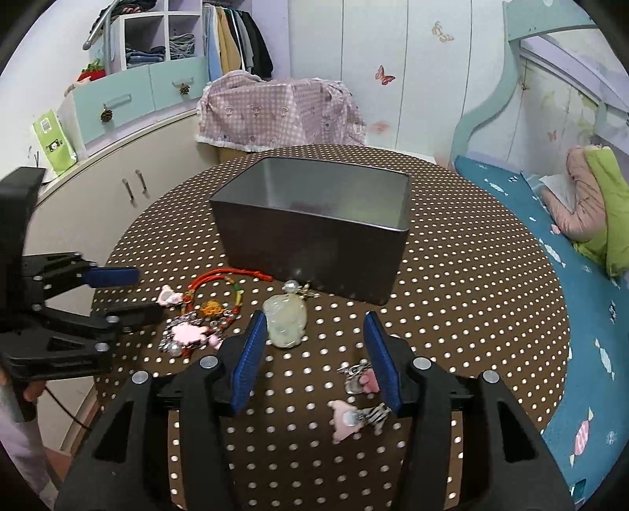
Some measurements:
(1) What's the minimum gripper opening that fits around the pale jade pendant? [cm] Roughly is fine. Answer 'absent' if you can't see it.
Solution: approximately 3 centimeters
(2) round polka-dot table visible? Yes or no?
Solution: yes
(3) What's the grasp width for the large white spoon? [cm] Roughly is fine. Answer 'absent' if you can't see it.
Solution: absent
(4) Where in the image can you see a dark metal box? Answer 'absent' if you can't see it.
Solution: [314, 232]
